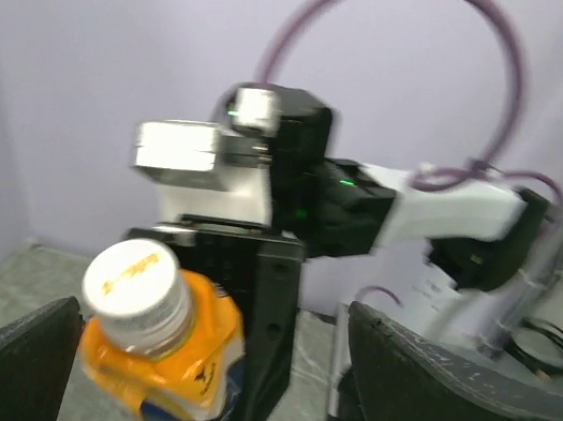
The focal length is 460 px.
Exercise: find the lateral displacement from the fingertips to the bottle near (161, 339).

Left by 0.016 m.

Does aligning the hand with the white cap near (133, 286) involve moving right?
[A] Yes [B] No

[B]

